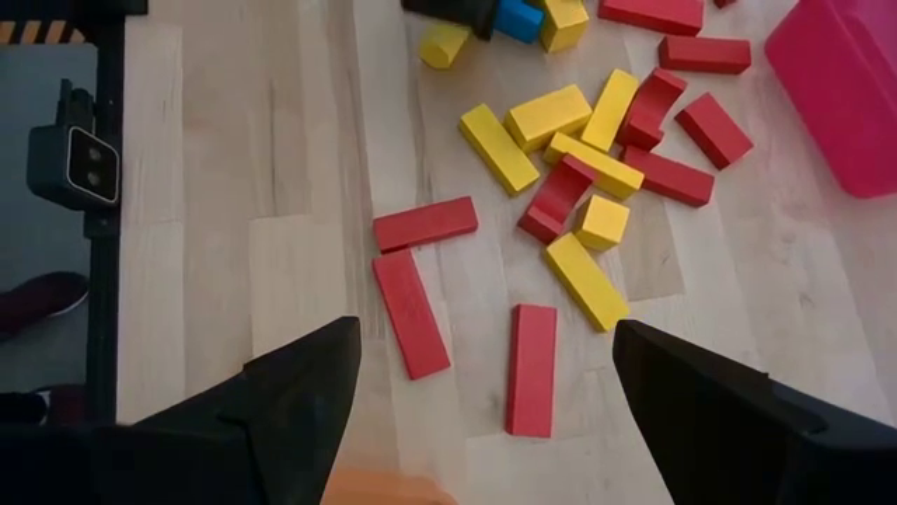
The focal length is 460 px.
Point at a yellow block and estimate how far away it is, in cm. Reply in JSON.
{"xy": [583, 279], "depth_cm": 33.5}
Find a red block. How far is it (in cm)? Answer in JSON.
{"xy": [415, 328], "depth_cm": 32.0}
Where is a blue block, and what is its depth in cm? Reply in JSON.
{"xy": [524, 30], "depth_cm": 38.0}
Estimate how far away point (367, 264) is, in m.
0.340
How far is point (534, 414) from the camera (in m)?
0.313
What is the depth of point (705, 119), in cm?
37.4
